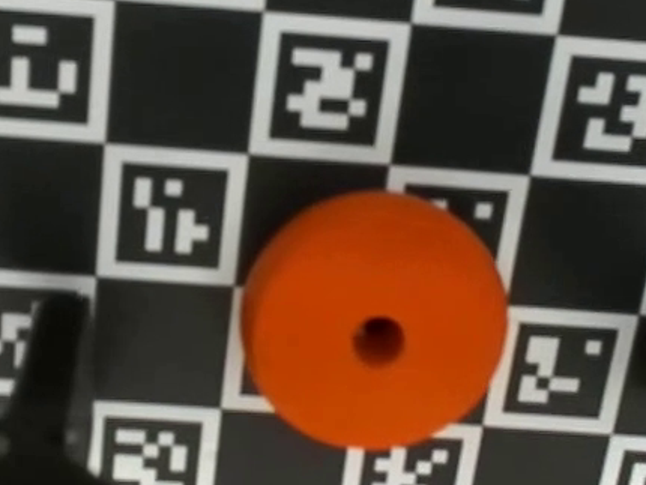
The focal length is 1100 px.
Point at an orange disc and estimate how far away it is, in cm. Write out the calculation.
Location: (374, 284)
Opposite edges: (241, 321), (508, 321)
Apparent span = 508 - 241 = 267 px
Real span ≈ 3.7 cm
Distance = focal length × real span / apparent span = 1100 × 3.7 / 267 = 15.2 cm
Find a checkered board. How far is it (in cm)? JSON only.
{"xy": [38, 75], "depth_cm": 14.9}
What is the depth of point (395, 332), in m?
0.153
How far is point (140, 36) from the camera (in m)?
0.148
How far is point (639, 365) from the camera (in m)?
0.165
